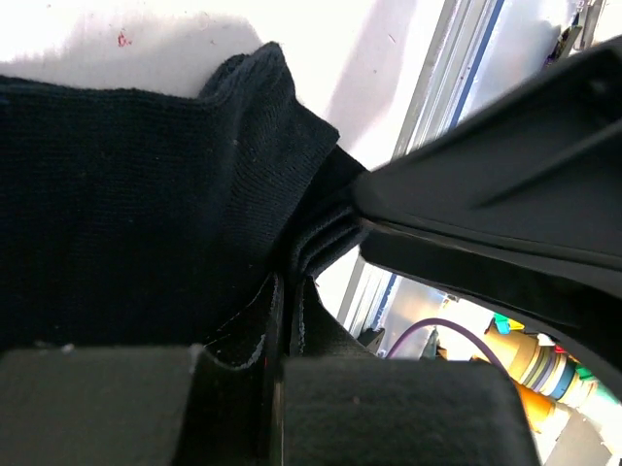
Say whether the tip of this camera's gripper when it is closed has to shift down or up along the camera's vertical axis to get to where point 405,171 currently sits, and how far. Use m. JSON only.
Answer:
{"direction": "up", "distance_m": 0.036}

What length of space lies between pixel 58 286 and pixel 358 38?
0.119 m

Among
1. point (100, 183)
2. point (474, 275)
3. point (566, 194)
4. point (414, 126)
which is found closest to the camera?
point (100, 183)

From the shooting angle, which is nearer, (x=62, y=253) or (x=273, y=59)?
(x=62, y=253)

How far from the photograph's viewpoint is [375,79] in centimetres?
15.5

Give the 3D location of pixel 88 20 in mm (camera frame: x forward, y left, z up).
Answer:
(64, 38, 37)

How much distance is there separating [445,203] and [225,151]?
60mm

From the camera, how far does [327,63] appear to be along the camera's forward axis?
12.4cm

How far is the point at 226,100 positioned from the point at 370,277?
0.655 feet

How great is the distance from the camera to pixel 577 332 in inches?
5.02

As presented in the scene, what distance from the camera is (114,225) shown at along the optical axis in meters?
0.079

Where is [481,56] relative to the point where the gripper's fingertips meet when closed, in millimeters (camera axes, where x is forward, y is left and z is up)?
(103, -121, 137)

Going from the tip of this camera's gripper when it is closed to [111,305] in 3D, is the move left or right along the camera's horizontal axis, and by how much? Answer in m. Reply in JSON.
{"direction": "left", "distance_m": 0.040}

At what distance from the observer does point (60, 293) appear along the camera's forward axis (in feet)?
0.251

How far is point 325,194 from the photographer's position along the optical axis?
142 mm

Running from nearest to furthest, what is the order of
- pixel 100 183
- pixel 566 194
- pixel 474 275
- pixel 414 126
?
1. pixel 100 183
2. pixel 566 194
3. pixel 474 275
4. pixel 414 126

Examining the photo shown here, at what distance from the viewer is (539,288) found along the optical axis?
5.30 inches

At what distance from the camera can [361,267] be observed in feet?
0.804

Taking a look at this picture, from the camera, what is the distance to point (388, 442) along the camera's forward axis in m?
0.029

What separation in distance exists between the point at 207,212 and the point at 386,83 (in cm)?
10.8

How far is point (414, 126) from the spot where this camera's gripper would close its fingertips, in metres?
0.121

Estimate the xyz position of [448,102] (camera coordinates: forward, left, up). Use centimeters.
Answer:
(24.2, -8.9, 8.5)

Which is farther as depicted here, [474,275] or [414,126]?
[414,126]

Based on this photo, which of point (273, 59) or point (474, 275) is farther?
point (474, 275)

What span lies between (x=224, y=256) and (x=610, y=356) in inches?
5.09

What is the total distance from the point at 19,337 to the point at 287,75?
0.088m

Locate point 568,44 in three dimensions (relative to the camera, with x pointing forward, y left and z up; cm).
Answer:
(49.1, -33.7, 25.0)
